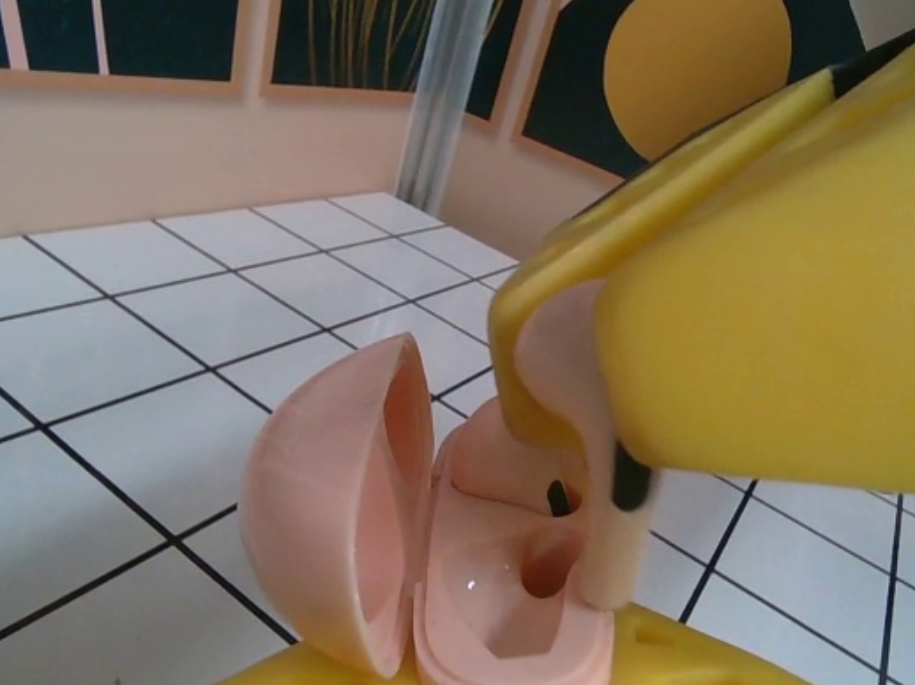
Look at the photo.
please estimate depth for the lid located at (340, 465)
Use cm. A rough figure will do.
It's about 7 centimeters away.
